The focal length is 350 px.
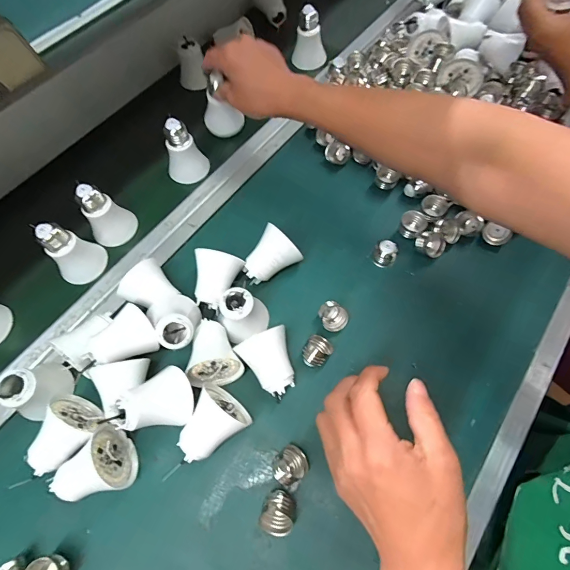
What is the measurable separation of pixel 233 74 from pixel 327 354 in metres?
0.299

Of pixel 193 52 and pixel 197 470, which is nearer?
pixel 197 470

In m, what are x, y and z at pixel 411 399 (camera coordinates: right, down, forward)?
(0.088, 0.080, 0.245)

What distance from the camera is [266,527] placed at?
0.922ft

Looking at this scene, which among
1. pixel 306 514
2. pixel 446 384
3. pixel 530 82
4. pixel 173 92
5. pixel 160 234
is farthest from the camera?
pixel 173 92

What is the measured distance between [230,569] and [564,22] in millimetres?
624

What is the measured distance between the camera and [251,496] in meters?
0.301

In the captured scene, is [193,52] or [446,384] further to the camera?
[193,52]

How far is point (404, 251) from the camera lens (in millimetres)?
395

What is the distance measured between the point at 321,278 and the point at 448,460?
0.215m

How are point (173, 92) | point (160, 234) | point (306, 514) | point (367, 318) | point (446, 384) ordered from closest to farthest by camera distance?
point (306, 514) → point (446, 384) → point (367, 318) → point (160, 234) → point (173, 92)

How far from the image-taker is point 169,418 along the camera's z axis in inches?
11.92

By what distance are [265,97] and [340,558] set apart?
16.49 inches

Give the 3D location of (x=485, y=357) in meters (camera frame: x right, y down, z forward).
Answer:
(0.194, 0.070, 0.340)

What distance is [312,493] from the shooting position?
11.91 inches

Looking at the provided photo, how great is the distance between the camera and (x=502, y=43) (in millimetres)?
478

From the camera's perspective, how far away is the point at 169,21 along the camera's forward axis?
19.69 inches

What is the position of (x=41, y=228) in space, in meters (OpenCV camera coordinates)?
(-0.239, -0.055, 0.344)

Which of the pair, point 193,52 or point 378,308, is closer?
point 378,308

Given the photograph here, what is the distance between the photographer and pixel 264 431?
0.323 meters

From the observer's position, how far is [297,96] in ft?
1.101

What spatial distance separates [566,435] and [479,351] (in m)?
0.137

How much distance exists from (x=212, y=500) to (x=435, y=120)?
0.359m
